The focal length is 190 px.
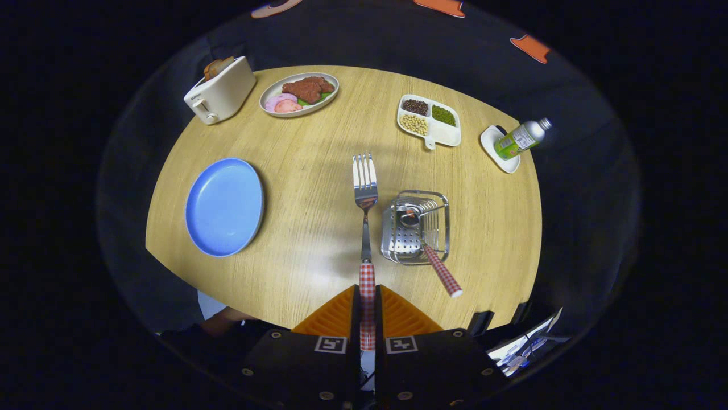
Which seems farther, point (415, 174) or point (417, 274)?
point (415, 174)

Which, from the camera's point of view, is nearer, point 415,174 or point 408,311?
point 408,311

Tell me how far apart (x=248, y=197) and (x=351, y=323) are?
1.045ft

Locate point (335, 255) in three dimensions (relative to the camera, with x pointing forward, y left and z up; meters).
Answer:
(0.295, 0.055, -0.081)

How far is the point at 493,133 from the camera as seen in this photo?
1.240 ft

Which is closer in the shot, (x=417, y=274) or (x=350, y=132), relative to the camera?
(x=417, y=274)

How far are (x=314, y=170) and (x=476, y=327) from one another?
496 mm

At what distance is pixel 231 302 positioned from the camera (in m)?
0.254

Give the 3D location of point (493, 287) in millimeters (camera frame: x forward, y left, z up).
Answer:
(310, -273, -189)

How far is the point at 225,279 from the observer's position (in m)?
0.263

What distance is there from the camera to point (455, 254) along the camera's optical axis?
1.028ft

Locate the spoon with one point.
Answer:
(433,257)

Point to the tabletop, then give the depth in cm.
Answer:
(318, 239), 29.8 cm

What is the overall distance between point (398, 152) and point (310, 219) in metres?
0.217

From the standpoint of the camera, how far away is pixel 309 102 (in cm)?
34.7

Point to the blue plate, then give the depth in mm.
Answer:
(226,206), 291 mm

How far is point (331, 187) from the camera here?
31.9 cm

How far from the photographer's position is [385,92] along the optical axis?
384 millimetres

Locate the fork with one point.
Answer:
(365, 228)

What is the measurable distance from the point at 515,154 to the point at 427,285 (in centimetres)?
39.4

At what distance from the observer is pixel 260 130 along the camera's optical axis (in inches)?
13.20

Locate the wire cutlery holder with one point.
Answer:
(416, 228)
